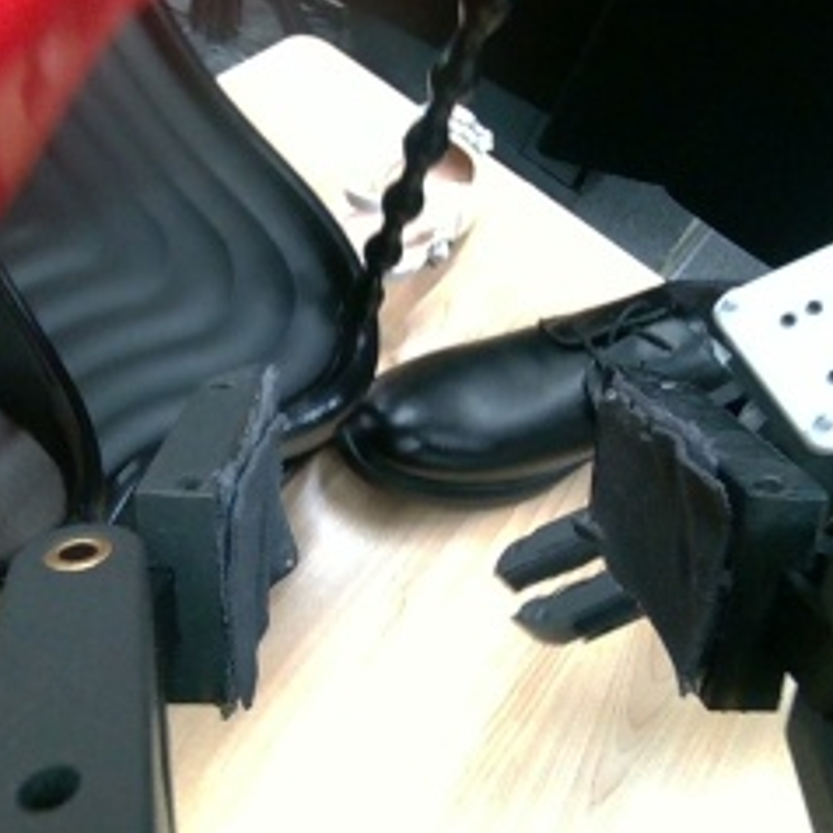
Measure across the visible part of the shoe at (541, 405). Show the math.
Actual size ≈ 8.4 cm
Edge pixels: (519, 331), (563, 475)
Size in pixels = √((563 - 519)² + (475 - 331)²) = 151 px
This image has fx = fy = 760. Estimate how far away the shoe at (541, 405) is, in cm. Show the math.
Distance from the camera = focal length × actual size / size in pixels = 760 × 8.4 / 151 = 42.3 cm
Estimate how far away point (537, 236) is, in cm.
56.5
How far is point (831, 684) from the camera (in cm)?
6.9
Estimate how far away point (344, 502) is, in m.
0.42
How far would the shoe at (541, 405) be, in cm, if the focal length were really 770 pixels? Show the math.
Distance from the camera = focal length × actual size / size in pixels = 770 × 8.4 / 151 = 42.8 cm
